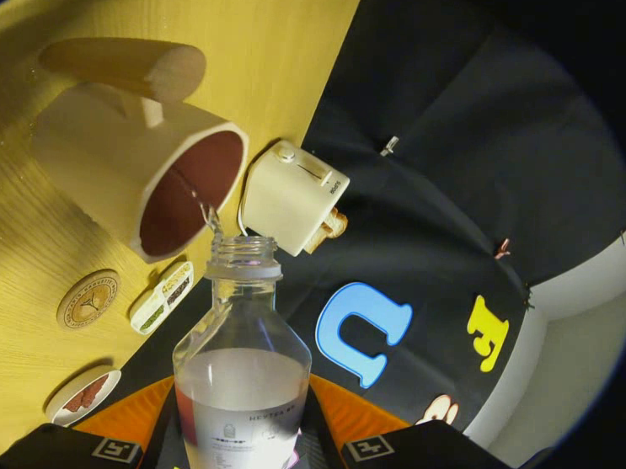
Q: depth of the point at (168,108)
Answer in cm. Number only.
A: 8.1
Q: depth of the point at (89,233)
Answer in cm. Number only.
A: 17.3
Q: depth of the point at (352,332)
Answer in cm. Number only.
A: 79.3
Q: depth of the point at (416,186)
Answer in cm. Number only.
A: 120.4
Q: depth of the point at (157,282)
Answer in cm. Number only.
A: 35.1
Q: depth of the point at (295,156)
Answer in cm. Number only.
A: 48.3
